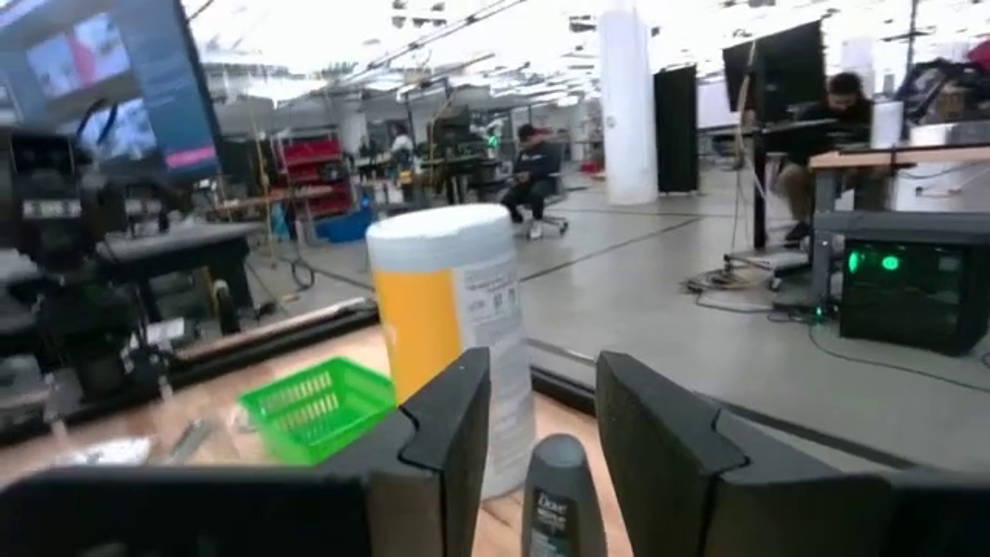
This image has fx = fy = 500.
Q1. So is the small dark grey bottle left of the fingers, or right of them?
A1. right

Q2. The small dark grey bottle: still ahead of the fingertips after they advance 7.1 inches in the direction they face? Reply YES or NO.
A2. NO

